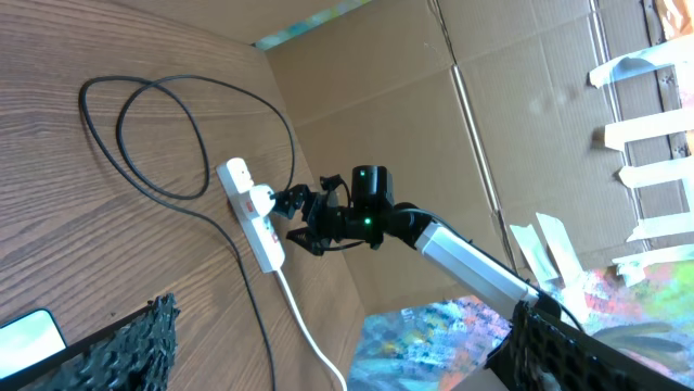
the phone sideways correction = Left: 0.251 m
gripper-frame vertical shift to the phone = Down: 0.155 m
